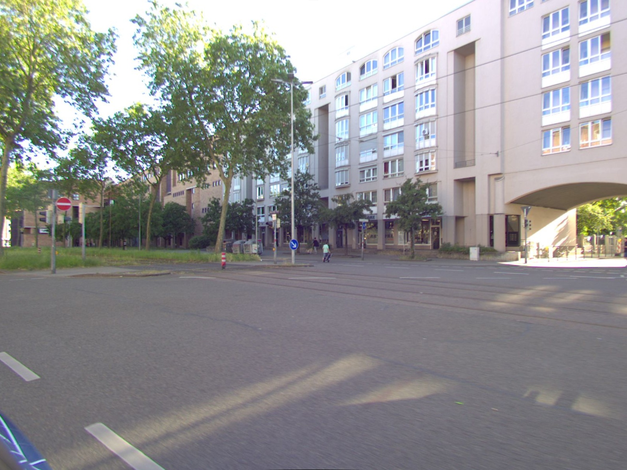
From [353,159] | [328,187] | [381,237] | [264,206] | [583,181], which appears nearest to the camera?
[583,181]

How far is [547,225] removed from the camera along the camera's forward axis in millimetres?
34598

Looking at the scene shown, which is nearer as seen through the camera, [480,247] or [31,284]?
[31,284]

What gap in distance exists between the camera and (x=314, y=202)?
40417 millimetres

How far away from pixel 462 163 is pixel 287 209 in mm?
18380

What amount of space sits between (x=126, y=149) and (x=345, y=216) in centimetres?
2192

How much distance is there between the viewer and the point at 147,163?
42451mm

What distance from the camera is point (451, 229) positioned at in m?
33.0

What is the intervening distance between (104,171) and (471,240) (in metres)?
40.8

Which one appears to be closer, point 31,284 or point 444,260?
point 31,284

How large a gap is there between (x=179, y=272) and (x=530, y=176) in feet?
82.3

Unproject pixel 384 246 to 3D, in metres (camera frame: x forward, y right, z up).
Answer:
(39.10, 7.09, -1.08)

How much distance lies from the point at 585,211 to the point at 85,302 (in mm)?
46345

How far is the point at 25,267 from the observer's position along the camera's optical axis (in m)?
19.4

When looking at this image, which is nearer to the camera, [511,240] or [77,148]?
[511,240]

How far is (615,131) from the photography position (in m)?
24.5

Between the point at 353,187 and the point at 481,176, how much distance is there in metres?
14.4

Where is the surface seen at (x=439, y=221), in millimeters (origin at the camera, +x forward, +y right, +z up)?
(36527, 11791, 1261)

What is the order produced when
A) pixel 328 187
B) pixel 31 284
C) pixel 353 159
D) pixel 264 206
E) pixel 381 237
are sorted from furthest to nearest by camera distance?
pixel 264 206 → pixel 328 187 → pixel 353 159 → pixel 381 237 → pixel 31 284

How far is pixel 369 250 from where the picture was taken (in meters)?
39.6

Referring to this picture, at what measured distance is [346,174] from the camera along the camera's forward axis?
42892mm

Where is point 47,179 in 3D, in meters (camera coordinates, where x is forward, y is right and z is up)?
(49.98, -33.89, 6.88)

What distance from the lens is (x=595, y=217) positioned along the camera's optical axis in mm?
39875
